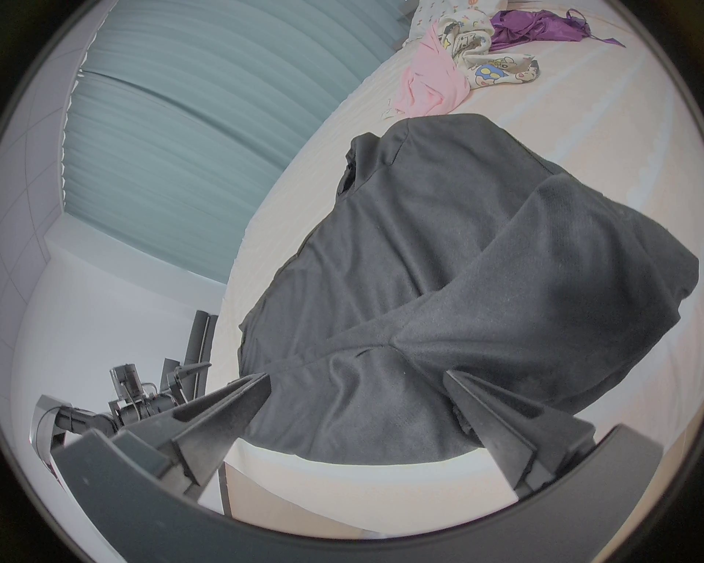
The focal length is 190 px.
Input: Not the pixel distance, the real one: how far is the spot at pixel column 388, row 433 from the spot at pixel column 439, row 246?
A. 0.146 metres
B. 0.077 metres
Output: A
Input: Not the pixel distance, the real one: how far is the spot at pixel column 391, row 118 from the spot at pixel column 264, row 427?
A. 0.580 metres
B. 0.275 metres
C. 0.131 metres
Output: A
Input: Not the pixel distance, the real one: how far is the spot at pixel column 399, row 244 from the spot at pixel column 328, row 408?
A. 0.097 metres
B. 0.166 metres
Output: B
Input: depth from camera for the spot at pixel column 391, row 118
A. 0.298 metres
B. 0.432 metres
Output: A
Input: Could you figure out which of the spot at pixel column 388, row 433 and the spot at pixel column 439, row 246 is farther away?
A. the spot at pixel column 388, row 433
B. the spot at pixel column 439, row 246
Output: B
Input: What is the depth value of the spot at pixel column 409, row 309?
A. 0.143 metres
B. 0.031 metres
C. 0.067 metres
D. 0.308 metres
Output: A
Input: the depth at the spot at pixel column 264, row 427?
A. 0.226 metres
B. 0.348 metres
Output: A
